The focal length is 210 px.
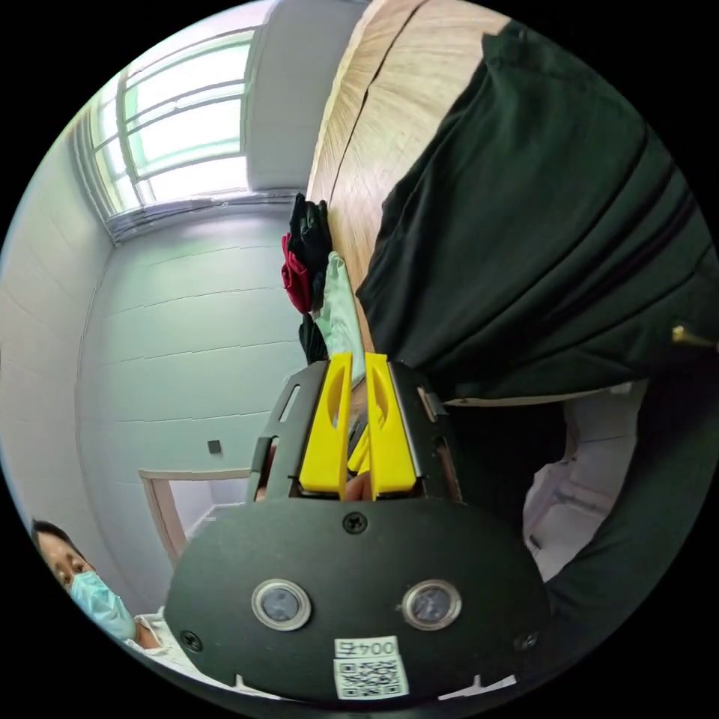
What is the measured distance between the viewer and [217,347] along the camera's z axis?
1.71 metres

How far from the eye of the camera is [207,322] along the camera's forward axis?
1.72 m

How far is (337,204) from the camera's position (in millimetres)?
636

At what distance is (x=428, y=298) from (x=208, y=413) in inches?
79.82

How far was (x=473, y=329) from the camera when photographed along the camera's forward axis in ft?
0.52

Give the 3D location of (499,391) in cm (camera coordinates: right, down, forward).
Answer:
(12.2, 2.3, 15.8)

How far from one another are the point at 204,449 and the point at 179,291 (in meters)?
1.66

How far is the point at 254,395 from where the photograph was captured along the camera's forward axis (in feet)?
5.64

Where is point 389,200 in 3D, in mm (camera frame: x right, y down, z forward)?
(45, -244, 251)

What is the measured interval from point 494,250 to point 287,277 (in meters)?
0.93

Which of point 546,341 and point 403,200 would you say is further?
point 403,200

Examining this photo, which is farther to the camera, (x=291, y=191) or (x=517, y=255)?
(x=291, y=191)

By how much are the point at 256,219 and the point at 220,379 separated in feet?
6.44

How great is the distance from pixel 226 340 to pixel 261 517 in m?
2.12

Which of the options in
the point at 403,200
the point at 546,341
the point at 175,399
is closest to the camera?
the point at 546,341

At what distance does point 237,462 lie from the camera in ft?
5.01

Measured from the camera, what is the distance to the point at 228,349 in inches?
68.30

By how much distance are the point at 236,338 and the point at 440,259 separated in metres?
2.03

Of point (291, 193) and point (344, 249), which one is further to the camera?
point (291, 193)

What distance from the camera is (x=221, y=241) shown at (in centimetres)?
188.0

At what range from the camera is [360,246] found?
480 millimetres

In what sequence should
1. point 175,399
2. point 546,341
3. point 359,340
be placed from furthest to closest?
1. point 175,399
2. point 359,340
3. point 546,341

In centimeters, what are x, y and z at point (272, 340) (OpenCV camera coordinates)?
(-81.6, -23.6, 186.3)
